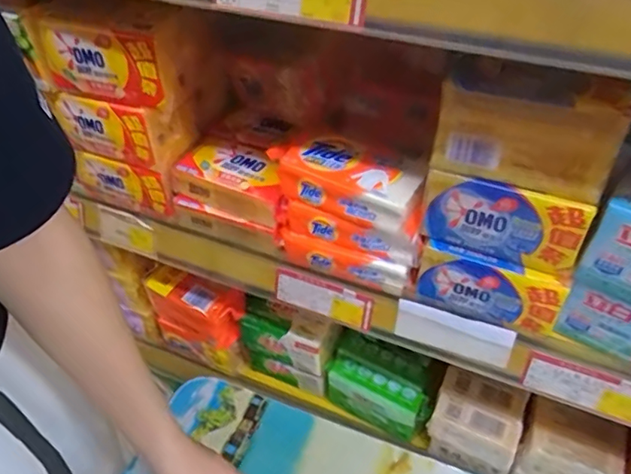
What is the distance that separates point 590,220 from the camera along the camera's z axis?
34.4 centimetres

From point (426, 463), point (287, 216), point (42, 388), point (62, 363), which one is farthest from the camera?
point (426, 463)

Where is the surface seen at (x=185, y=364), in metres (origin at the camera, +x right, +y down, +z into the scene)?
(-0.180, 0.176, 0.742)

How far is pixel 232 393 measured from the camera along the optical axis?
0.681 meters

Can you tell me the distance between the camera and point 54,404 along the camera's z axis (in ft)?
1.704

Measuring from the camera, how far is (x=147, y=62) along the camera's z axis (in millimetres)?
403

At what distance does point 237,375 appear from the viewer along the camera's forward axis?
722 millimetres

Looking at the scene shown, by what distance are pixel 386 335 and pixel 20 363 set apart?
0.332 m

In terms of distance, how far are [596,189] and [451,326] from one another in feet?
0.546

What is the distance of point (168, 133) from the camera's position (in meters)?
0.475

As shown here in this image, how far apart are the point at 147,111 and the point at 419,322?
288 millimetres

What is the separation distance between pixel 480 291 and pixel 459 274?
22mm

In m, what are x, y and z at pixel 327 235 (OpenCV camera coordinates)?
(0.010, -0.002, 0.450)

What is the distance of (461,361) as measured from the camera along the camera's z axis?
454 millimetres

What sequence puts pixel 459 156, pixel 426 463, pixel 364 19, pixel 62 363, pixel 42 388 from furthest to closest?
pixel 426 463
pixel 42 388
pixel 62 363
pixel 459 156
pixel 364 19

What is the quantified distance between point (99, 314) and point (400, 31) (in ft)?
0.895

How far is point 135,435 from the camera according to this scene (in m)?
0.438

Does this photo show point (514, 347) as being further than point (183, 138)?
No

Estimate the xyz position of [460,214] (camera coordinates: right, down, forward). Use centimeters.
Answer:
(10.4, -1.6, 38.1)

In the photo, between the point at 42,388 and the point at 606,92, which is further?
the point at 42,388

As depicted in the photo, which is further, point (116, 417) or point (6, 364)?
point (6, 364)

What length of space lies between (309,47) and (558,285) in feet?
0.910

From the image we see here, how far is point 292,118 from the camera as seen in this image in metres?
0.494
